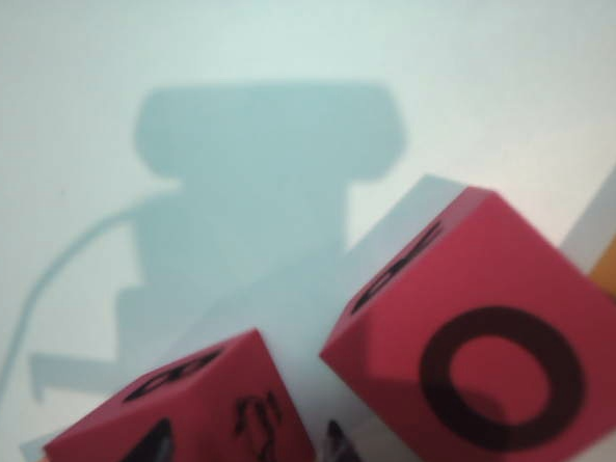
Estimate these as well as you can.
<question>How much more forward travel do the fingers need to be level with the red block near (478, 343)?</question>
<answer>1.1 centimetres</answer>
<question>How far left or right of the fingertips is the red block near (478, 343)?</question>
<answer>right by 4.6 centimetres</answer>
